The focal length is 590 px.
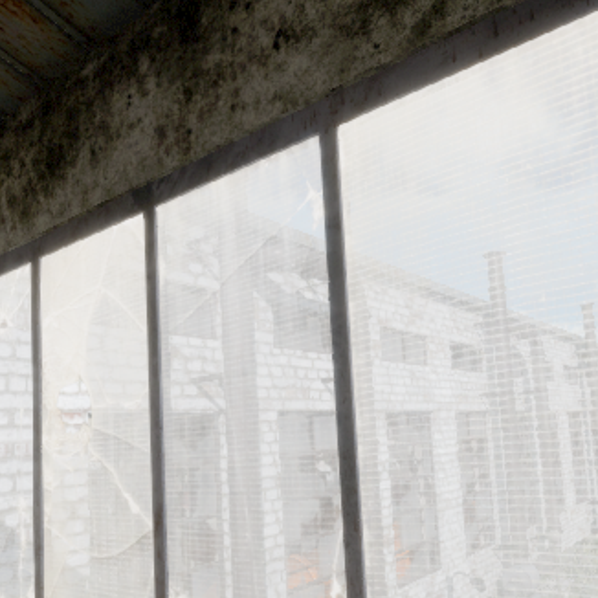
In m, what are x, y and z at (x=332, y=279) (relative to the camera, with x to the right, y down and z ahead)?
(0.09, -0.04, 1.42)

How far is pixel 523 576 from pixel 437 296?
34.5 feet

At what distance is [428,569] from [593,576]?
7583 millimetres

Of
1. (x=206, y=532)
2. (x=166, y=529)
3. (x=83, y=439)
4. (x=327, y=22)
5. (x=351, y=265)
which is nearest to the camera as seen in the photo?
(x=351, y=265)

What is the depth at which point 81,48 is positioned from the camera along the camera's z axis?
91.1 inches

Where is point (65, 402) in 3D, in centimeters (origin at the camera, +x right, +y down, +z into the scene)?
(-371, 175, 990)

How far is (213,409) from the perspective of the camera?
475 inches

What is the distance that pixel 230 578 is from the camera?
11.4m

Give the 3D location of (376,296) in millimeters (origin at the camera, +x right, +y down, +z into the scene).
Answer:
(2396, 12, 17481)

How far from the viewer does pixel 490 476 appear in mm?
21523

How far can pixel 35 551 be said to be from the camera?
2.16 metres

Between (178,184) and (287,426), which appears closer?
(178,184)

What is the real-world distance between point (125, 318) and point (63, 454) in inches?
564

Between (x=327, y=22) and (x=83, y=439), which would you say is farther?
(x=83, y=439)

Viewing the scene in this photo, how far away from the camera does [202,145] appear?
1.81m

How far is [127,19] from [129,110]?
316mm

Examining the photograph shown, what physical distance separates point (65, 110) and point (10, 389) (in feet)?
26.4

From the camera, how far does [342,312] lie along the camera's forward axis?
1383 millimetres

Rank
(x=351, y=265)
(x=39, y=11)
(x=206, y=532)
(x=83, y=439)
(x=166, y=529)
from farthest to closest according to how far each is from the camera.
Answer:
(x=206, y=532)
(x=83, y=439)
(x=39, y=11)
(x=166, y=529)
(x=351, y=265)

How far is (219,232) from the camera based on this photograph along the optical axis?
1197 cm

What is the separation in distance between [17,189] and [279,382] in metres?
11.4

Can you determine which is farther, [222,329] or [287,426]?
[287,426]

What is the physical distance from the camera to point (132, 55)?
2114 mm
